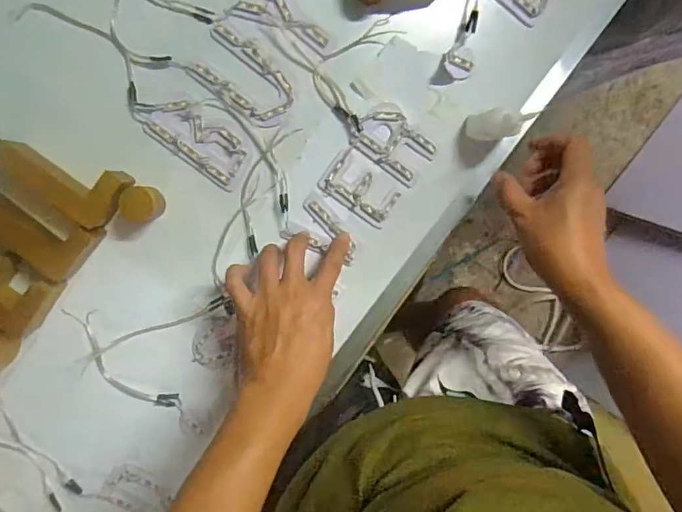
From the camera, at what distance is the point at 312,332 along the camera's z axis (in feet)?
1.459

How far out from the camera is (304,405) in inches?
16.68

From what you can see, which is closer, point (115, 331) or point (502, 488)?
point (502, 488)

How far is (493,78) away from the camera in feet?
1.695

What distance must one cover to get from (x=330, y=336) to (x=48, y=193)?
29.3cm

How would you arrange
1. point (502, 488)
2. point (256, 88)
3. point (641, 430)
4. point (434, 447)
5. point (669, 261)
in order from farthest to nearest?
point (669, 261), point (256, 88), point (434, 447), point (641, 430), point (502, 488)

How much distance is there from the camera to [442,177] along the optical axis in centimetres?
52.4

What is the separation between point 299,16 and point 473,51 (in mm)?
177

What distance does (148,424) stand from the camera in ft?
1.750

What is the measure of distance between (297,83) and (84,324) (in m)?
0.330

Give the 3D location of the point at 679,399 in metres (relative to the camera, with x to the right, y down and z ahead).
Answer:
(0.236, 0.100, 0.357)

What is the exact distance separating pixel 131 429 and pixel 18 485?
135mm

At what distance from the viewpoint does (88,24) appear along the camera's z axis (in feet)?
1.555

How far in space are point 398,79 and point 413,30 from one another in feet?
0.165

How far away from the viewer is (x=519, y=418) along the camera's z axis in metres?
0.498

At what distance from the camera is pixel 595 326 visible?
397 millimetres

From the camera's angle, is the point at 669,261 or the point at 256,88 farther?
the point at 669,261

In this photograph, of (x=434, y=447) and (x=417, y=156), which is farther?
(x=417, y=156)

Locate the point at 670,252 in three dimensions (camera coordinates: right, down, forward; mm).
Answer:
(904, -11, 1399)

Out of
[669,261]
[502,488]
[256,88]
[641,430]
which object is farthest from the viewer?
[669,261]

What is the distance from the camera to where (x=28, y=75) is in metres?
0.477

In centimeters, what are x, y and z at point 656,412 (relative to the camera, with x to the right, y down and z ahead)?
(22.6, 11.2, 36.7)

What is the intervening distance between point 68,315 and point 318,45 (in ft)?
1.229
